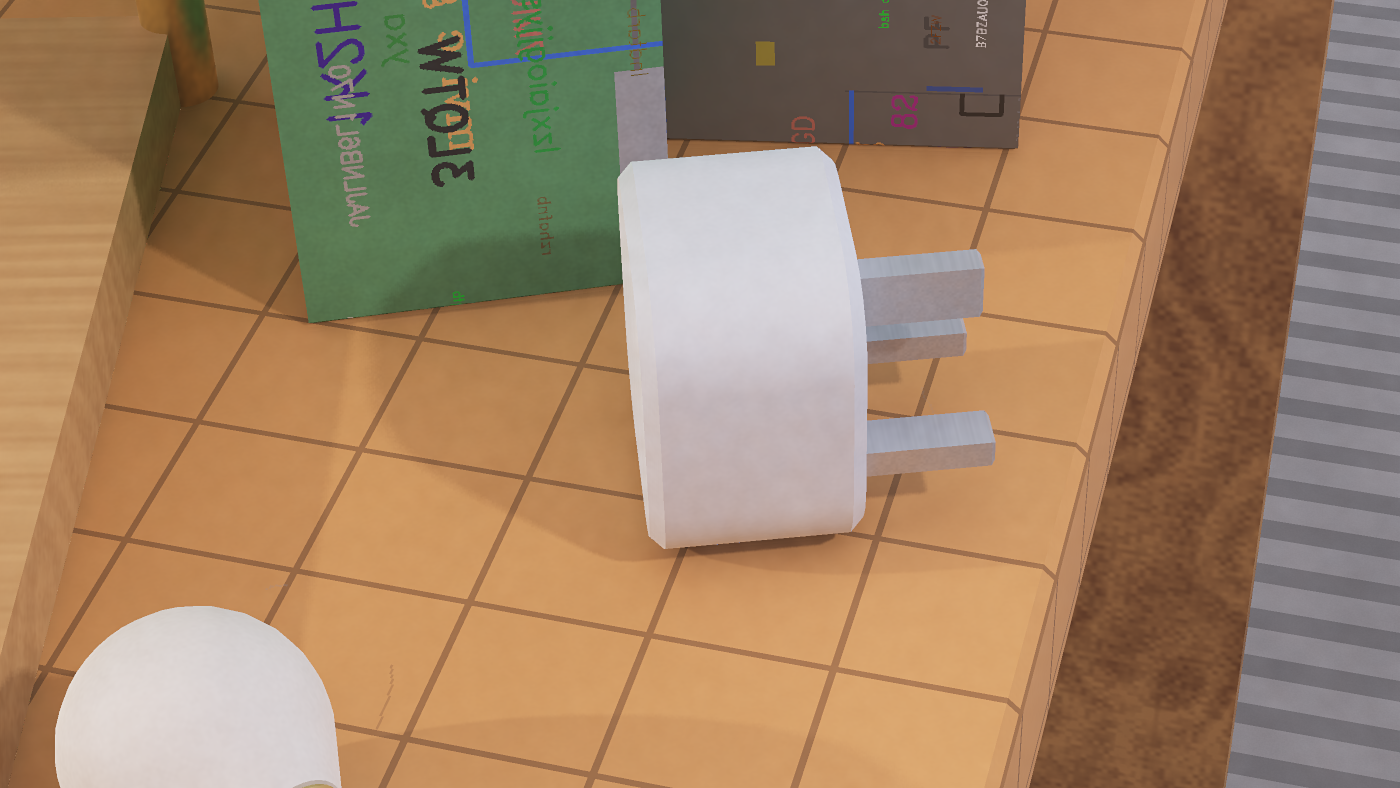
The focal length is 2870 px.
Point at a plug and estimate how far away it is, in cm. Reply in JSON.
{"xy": [776, 348], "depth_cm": 34.8}
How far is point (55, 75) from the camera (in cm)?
43.8
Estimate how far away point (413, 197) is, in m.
0.40
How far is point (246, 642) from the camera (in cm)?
32.5
